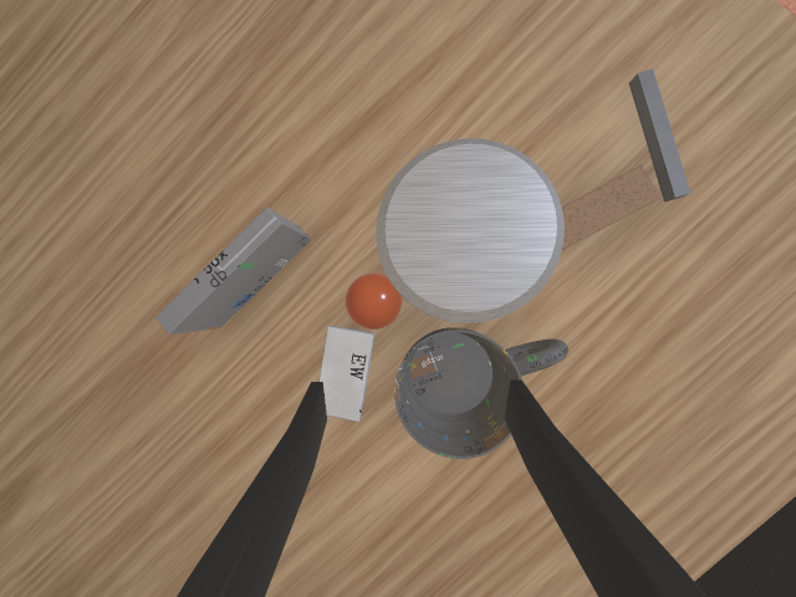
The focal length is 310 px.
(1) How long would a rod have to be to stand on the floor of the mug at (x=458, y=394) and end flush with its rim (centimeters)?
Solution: 5.2 cm
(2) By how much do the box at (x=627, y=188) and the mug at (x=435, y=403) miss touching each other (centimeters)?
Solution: 5.8 cm
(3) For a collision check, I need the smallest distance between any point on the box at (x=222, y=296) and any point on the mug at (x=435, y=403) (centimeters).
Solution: 10.8 cm
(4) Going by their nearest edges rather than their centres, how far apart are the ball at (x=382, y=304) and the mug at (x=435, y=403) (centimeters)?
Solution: 2.1 cm
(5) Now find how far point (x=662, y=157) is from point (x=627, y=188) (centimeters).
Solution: 3.9 cm
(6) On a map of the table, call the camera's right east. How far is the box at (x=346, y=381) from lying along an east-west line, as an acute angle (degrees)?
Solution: 81 deg
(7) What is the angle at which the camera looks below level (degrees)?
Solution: 84 deg
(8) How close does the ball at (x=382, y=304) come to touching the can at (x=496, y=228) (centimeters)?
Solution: 0.4 cm
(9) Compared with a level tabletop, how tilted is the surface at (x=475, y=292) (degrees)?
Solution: 0 deg
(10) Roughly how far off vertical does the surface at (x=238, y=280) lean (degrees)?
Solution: 0 deg
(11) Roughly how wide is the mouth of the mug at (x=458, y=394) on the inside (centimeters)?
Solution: 6.7 cm
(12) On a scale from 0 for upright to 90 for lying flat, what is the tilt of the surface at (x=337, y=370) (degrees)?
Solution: 90 deg
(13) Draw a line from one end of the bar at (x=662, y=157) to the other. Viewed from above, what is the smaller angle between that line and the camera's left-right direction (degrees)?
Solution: 75 deg
